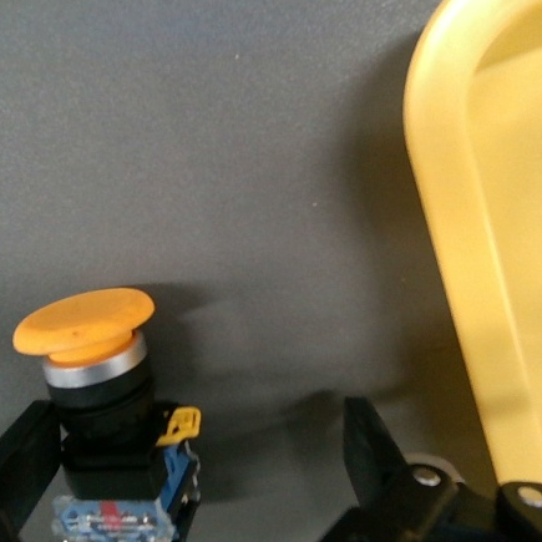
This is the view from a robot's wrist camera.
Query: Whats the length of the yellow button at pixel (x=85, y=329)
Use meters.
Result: 0.038m
